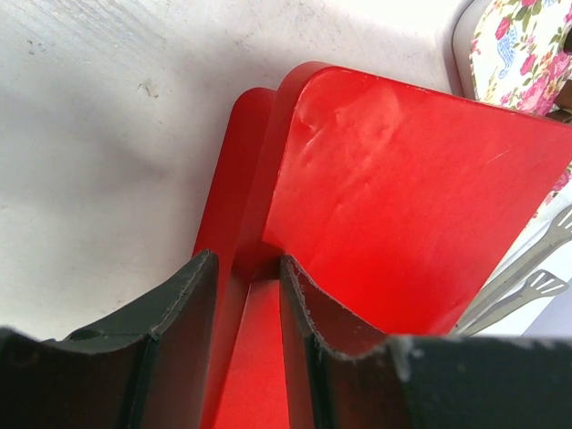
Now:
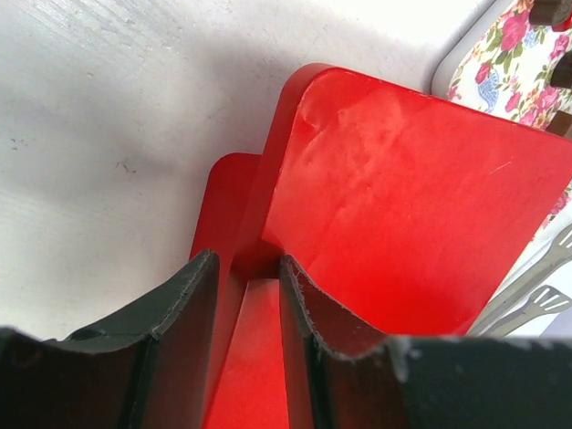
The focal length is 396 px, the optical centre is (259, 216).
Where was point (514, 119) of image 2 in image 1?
[526, 87]
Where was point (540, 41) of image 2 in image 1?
[558, 0]
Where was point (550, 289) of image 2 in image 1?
[546, 274]
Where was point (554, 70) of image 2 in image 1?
[568, 34]
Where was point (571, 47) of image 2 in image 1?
out of view
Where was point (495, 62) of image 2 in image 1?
[515, 18]
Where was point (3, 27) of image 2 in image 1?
out of view
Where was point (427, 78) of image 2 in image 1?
[449, 29]
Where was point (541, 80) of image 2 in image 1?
[555, 44]
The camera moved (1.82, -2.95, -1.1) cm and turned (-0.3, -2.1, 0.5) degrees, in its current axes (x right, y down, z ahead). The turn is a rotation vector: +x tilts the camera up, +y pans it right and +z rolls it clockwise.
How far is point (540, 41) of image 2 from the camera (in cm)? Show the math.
In image 1: (558, 0)
Lens distortion: small
Corrected for the turn = (558, 0) rotated by (0.3, 2.1, -0.5) degrees = (580, -12)
Parallax in y = -12 - 41 = -53 px
Pixels from centre = -12 - 216 = -228 px
Depth = (focal length × move down - pixels from centre × move ahead) / parallax = (396 × (-2.95) - (-228) × (-1.1)) / (-53) = (-1168.2 - 250.8) / (-53) = -1419 / (-53) = 26.8 cm
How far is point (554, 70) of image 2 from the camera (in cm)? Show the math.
In image 1: (568, 34)
Lens distortion: small
Corrected for the turn = (568, 34) rotated by (0.3, 2.1, -0.5) degrees = (591, 23)
Parallax in y = 23 - 70 = -47 px
Pixels from centre = 23 - 216 = -193 px
Depth = (focal length × move down - pixels from centre × move ahead) / parallax = (396 × (-2.95) - (-193) × (-1.1)) / (-47) = (-1168.2 - 212.3) / (-47) = -1380.5 / (-47) = 29.4 cm
